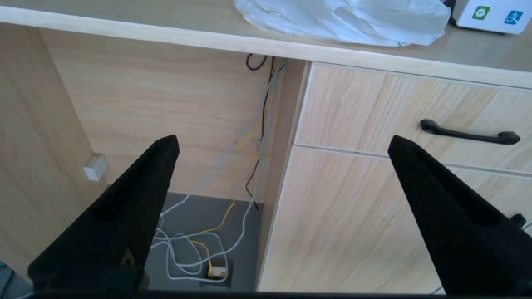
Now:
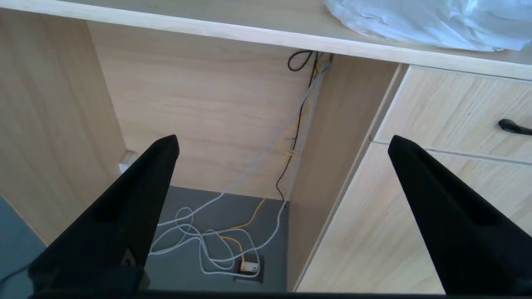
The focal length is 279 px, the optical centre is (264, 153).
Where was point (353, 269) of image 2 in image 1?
[308, 275]
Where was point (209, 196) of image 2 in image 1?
[176, 198]
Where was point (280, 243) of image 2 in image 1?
[250, 247]
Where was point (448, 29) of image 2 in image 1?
[342, 22]
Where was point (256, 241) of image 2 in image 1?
[225, 244]
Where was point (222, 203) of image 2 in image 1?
[190, 206]
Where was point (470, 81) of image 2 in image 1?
[380, 79]
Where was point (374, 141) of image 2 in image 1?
[295, 144]
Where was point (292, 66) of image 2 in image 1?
[251, 65]
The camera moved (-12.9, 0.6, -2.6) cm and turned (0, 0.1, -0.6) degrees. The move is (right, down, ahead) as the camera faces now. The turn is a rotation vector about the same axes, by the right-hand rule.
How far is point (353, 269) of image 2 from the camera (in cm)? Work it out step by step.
In image 1: (308, 275)
Lens distortion: small
With the camera's turn undone = (308, 275) rotated by (0, -0.1, 0.6) degrees = (306, 275)
Disparity in x = 306 - 353 = -47 px
Pixels from centre = 306 - 264 = 42 px
Depth = (focal length × move right - pixels from centre × move ahead) / disparity = (279 × (-12.9) - 42 × (-2.6)) / (-47) = (-3599.1 - (-109.2)) / (-47) = -3489.9 / (-47) = 74.3 cm
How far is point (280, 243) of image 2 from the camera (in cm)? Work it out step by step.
In image 1: (250, 247)
Lens distortion: small
With the camera's turn undone = (250, 247) rotated by (0, -0.1, 0.6) degrees = (249, 247)
Disparity in x = 249 - 280 = -31 px
Pixels from centre = 249 - 264 = -15 px
Depth = (focal length × move right - pixels from centre × move ahead) / disparity = (279 × (-12.9) - (-15) × (-2.6)) / (-31) = (-3599.1 - 39) / (-31) = -3638.1 / (-31) = 117.4 cm
